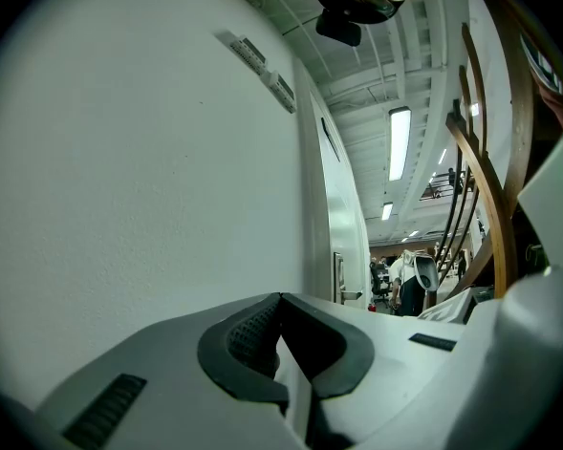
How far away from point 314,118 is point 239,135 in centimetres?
32.3

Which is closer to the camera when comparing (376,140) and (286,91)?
(286,91)

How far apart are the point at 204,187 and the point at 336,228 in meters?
0.459

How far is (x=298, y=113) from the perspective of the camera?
34.0 cm

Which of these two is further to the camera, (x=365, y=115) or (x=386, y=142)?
(x=386, y=142)

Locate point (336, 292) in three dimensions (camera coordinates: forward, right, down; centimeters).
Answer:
(38.0, 16.0, 19.6)

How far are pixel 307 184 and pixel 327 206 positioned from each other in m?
0.063

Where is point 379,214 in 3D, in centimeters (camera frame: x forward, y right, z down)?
(385.1, 295.3, -31.6)

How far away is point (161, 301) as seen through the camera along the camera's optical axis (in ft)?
0.217

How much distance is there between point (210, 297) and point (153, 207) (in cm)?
7.5

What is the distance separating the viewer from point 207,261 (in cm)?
10.0

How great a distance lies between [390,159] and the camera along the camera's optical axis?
1.420 metres

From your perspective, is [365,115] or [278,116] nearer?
[278,116]

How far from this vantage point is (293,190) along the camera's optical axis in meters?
0.241

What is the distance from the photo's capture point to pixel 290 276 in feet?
0.640

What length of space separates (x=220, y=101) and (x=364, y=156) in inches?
92.06

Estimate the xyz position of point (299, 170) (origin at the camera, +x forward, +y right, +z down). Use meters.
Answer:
(0.277, 0.036, -0.109)

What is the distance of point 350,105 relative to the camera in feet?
3.639

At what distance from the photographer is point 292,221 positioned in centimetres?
22.2

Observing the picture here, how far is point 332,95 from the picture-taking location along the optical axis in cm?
88.4

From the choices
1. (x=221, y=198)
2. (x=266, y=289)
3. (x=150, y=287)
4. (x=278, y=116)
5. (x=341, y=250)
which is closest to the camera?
(x=150, y=287)

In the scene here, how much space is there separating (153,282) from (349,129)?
2.014 m

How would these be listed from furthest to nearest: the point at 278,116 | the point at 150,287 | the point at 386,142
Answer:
the point at 386,142 → the point at 278,116 → the point at 150,287
